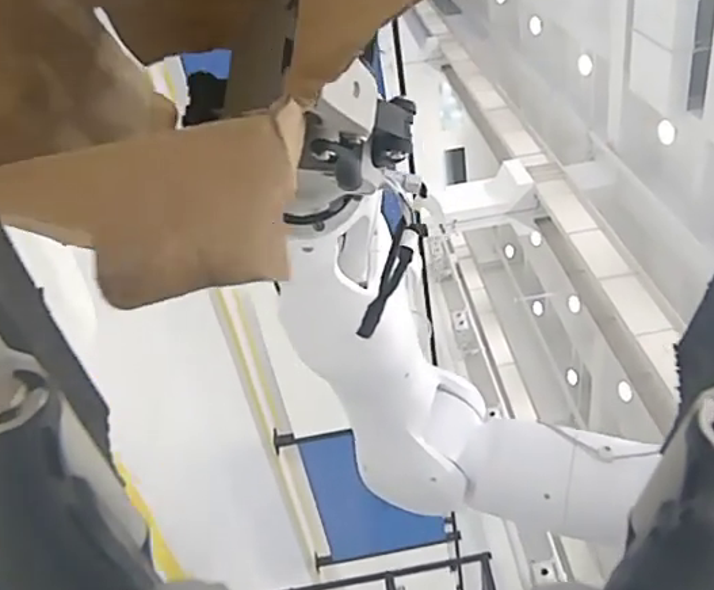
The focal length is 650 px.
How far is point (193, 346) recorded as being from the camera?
10.160 feet

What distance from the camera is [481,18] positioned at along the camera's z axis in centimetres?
780.8

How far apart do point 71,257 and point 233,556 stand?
2.89 meters

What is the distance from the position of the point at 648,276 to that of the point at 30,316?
6.93 m

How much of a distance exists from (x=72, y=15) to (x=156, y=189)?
7.7 centimetres

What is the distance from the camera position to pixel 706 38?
5.26 meters

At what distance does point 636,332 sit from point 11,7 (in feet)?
21.19

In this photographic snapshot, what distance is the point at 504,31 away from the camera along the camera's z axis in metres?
7.44

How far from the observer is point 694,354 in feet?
0.33

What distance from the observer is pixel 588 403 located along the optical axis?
650.3 centimetres

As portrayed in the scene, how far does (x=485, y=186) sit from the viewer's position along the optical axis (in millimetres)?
7271

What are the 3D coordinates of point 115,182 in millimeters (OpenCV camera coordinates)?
(-47, -22, 127)

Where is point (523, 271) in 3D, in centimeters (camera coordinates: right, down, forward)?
(185.3, -25.4, 718.0)

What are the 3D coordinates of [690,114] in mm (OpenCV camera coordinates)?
(2982, -1592, 5490)

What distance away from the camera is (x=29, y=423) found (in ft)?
0.27

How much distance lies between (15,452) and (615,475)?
0.54m

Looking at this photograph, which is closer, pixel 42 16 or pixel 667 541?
pixel 667 541

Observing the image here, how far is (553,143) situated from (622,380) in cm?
277.8

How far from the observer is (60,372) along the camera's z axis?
0.10 meters
